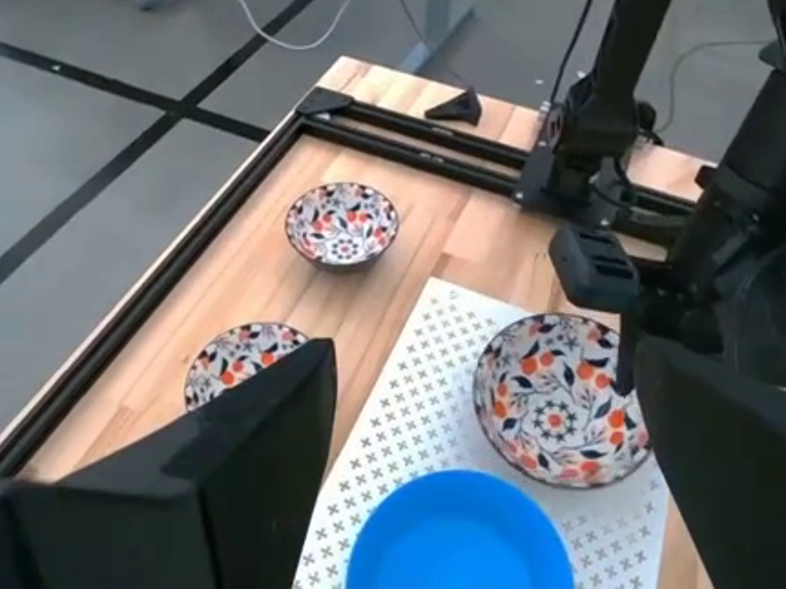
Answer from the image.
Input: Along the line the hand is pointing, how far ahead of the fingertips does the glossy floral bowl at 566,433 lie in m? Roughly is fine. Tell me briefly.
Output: 0.26 m forward.
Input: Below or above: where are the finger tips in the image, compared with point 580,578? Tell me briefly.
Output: The finger tips appear above point 580,578 in the image.
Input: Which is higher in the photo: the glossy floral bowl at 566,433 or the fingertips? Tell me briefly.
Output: The fingertips are higher in the photo.
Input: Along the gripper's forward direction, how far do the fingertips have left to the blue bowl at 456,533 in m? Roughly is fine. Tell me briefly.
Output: Looks like 0.18 m.
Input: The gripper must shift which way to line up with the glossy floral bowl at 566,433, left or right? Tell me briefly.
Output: Looks like right.
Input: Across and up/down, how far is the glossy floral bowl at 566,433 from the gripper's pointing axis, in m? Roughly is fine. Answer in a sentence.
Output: The sideways and vertical offset from the gripper's axis to the glossy floral bowl at 566,433 is 0.08 m to the right and 0.20 m down.
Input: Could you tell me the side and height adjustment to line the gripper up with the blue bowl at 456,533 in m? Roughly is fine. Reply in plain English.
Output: 0.00 m to the left and 0.22 m down to line up with the blue bowl at 456,533.
